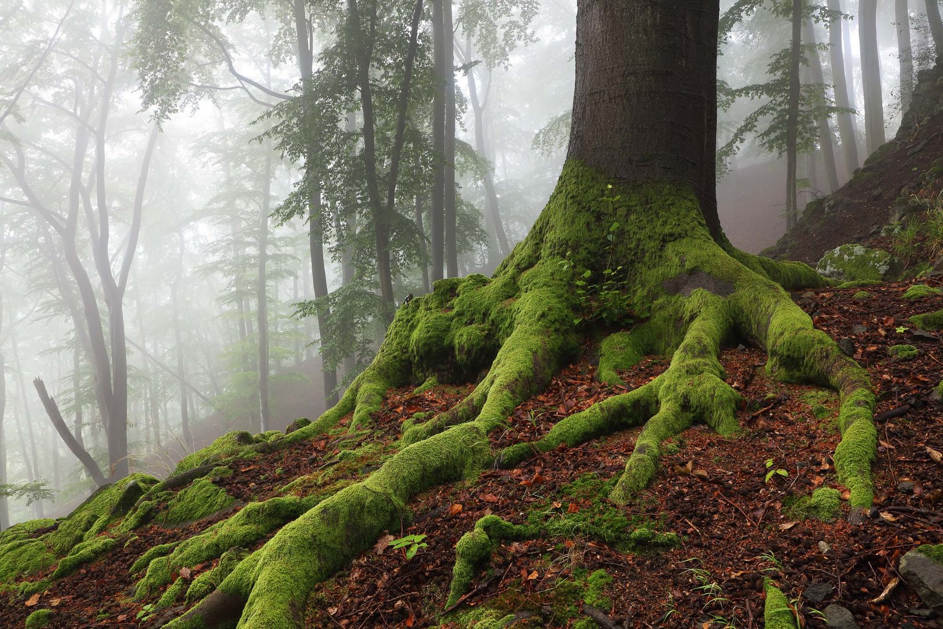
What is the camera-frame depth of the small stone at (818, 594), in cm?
178.8
